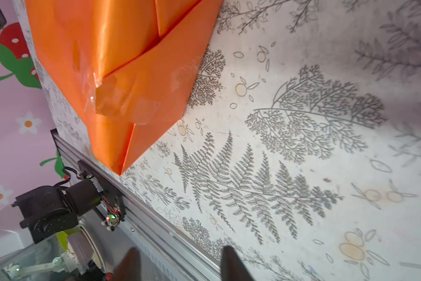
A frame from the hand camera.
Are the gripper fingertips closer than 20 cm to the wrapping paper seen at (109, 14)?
yes
